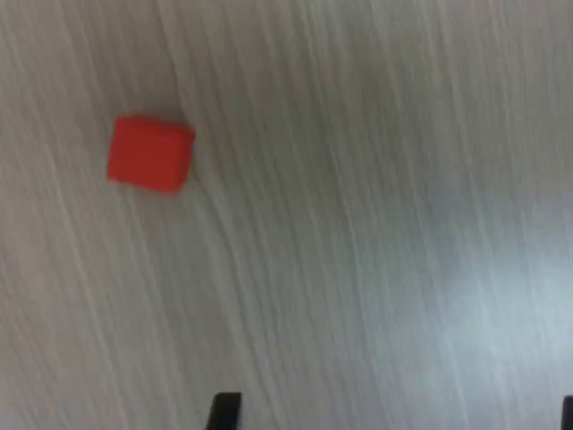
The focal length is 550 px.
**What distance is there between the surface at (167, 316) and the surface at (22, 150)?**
The Euclidean distance from the surface at (167, 316) to the surface at (22, 150) measures 0.093 m.

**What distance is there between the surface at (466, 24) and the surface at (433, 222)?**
The Euclidean distance from the surface at (466, 24) to the surface at (433, 222) measures 0.081 m.

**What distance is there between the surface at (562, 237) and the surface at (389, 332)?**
The Euclidean distance from the surface at (562, 237) to the surface at (389, 332) measures 0.084 m.

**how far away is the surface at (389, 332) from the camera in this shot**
In this image, the depth of the surface at (389, 332) is roughly 0.247 m.

